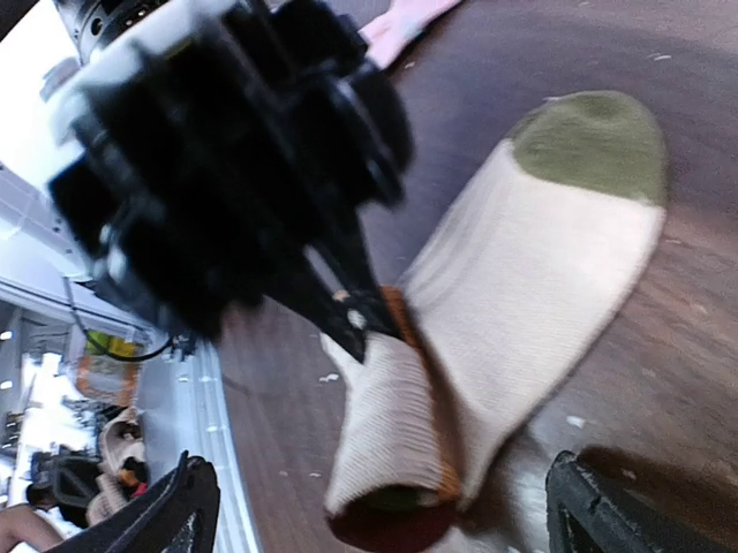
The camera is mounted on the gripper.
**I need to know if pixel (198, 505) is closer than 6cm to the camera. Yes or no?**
No.

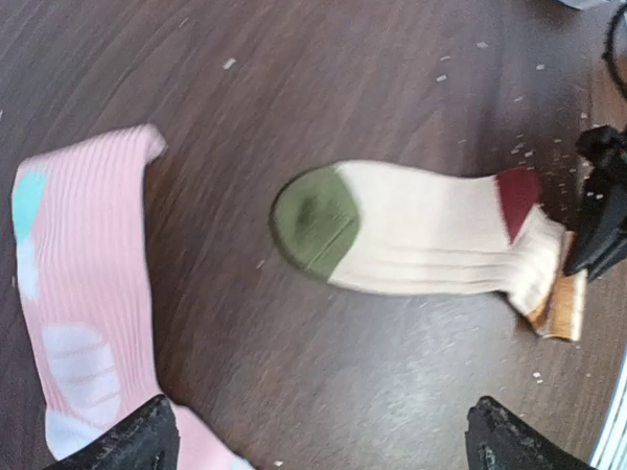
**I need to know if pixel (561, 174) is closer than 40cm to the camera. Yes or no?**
Yes.

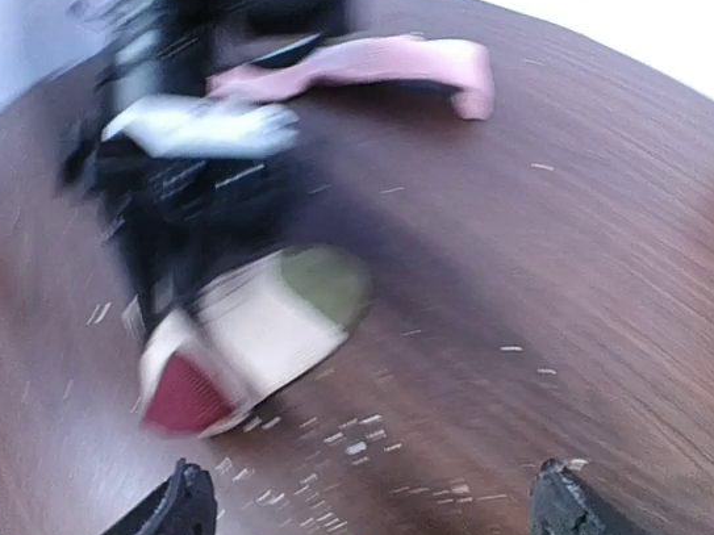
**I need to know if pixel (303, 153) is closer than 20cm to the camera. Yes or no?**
No.

